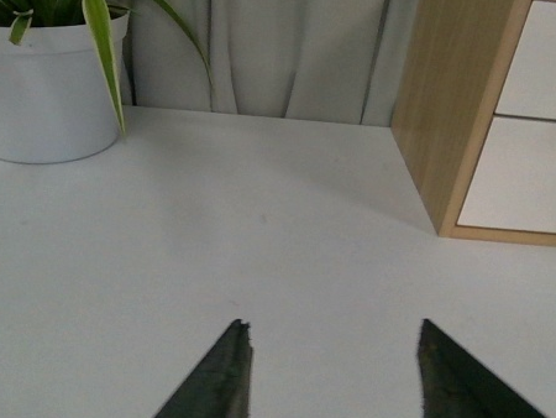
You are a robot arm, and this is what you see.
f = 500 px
At which pixel can you see the white table, and how far away, in centimetres? <134, 260>, 38 cm
Say the depth of the point at <184, 323>. A rough figure will do. Roughly 32 cm
distance camera the point at <515, 139>
A rough figure will do. Roughly 38 cm
